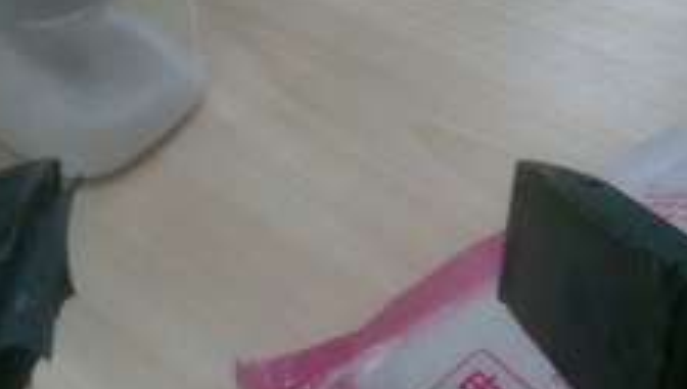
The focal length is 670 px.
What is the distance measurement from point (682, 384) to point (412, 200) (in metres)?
0.148

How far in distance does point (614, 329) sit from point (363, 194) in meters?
0.141

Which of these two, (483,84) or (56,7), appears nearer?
(56,7)

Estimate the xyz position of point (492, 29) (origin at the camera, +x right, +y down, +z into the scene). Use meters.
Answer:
(0.058, -0.067, 0.280)

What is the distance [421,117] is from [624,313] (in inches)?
6.68

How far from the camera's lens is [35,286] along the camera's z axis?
7.7 cm

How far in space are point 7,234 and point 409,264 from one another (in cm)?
14.4

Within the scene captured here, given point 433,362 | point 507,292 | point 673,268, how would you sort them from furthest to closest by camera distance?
point 433,362 > point 507,292 > point 673,268

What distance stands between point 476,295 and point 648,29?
178 mm

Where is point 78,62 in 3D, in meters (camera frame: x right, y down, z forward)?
(-0.076, -0.038, 0.181)

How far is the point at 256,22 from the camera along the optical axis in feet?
0.900

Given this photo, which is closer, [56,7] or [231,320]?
[56,7]

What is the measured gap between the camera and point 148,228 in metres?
0.204

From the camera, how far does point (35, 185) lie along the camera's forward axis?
0.273ft

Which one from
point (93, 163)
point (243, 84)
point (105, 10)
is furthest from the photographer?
point (243, 84)

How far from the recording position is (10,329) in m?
0.071

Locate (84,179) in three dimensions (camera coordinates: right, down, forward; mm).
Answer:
(-86, -5, 212)

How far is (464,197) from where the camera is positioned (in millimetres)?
221

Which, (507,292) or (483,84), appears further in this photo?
(483,84)

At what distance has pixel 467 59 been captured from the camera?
267mm

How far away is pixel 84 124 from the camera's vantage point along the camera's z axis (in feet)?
0.645

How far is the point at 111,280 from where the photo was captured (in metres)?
0.191

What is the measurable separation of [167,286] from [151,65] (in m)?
0.069
